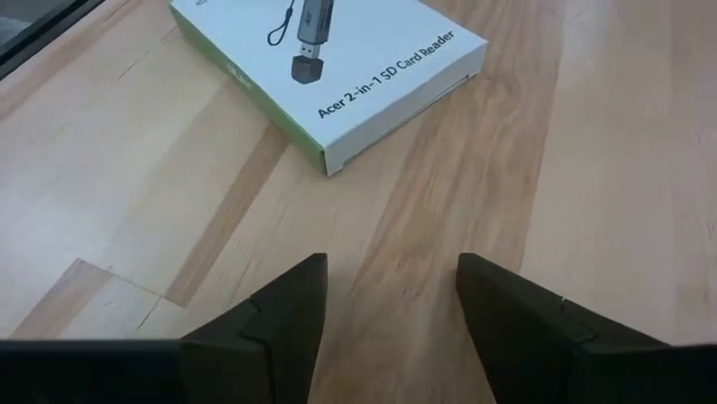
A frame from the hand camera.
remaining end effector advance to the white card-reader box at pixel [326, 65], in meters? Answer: Still 0.047 meters.
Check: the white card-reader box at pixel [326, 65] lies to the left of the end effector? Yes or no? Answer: yes
